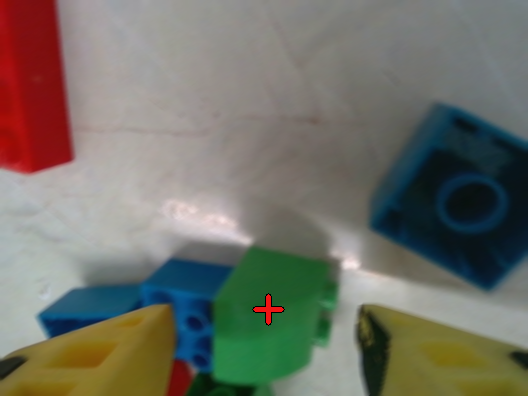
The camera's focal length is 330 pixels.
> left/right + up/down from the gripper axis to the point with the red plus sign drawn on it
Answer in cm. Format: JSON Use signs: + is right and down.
{"right_cm": 0.1, "down_cm": -0.5}
